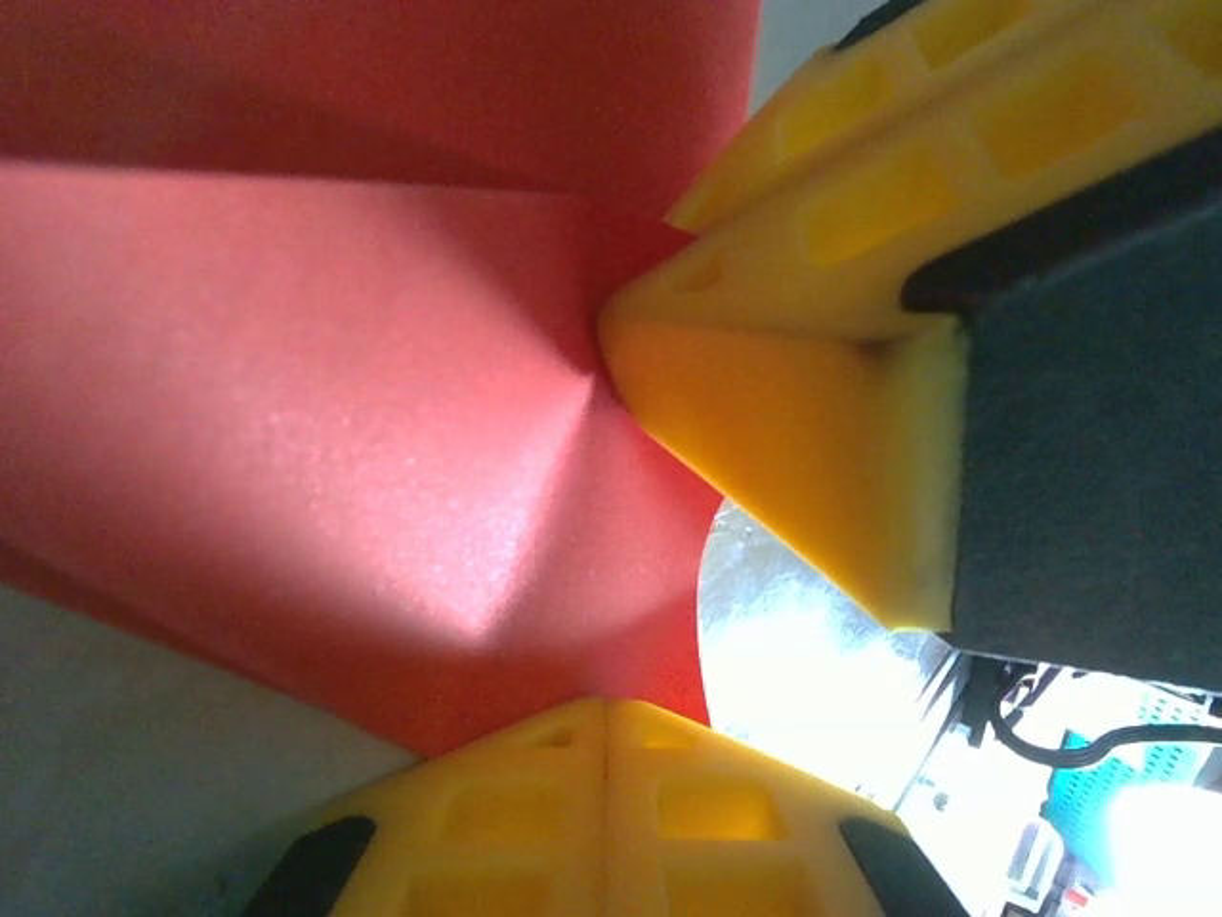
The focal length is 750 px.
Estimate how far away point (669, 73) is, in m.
0.076
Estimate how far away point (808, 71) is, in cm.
7.4
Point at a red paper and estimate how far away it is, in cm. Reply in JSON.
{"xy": [319, 447], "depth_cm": 5.7}
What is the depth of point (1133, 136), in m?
0.041
